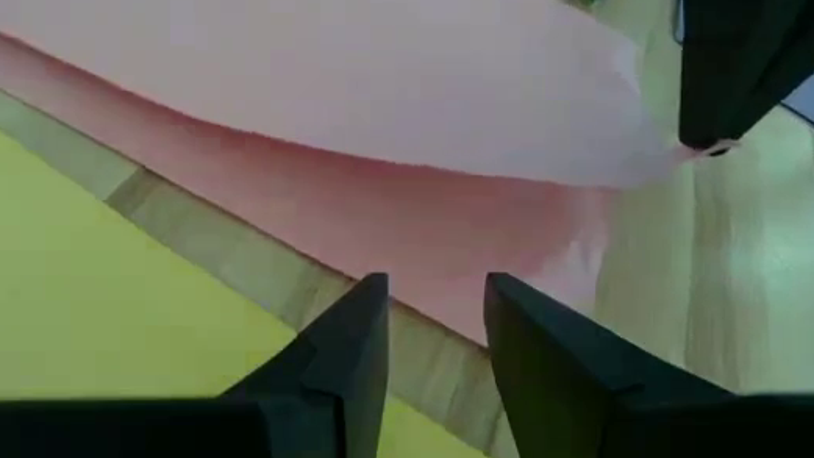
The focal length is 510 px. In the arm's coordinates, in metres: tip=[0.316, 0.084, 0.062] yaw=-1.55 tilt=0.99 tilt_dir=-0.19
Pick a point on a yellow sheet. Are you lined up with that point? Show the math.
Yellow sheet: pixel (53, 307)
Where the gripper would land, going straight down: (367, 385)
Gap right in the picture ≈ -0.095 m
Gap up in the picture ≈ 0.013 m
Picture right, in the arm's axes = (cos(yaw), sin(yaw)) = (cos(-1.55), sin(-1.55)) = (0.021, -1.000)
Picture up, in the arm's axes = (-sin(yaw), cos(yaw)) = (1.000, 0.021)
Move = gap right * picture right + gap up * picture up = -0.095 * (0.021, -1.000) + 0.013 * (1.000, 0.021) = (0.011, 0.095) m
New position = tip + move = (0.316, 0.084) + (0.011, 0.095) = (0.327, 0.179) m
Length of the move = sqrt(0.011^2 + 0.095^2) = 0.096 m
Lined up (within 0.02 m)? 0.096 >= 0.02, so no
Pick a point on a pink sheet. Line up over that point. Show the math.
Pink sheet: pixel (344, 39)
Where the gripper would land, going straight down: (367, 385)
Gap right in the picture ≈ -0.020 m
Gap up in the picture ≈ 0.157 m
Picture right, in the arm's axes = (cos(yaw), sin(yaw)) = (cos(-1.55), sin(-1.55)) = (0.021, -1.000)
Picture up, in the arm's axes = (-sin(yaw), cos(yaw)) = (1.000, 0.021)
Move = gap right * picture right + gap up * picture up = -0.020 * (0.021, -1.000) + 0.157 * (1.000, 0.021) = (0.157, 0.023) m
New position = tip + move = (0.316, 0.084) + (0.157, 0.023) = (0.473, 0.107) m
Length of the move = sqrt(0.157^2 + 0.023^2) = 0.159 m
Lined up before the move (within 0.02 m)? 0.159 >= 0.02, so no
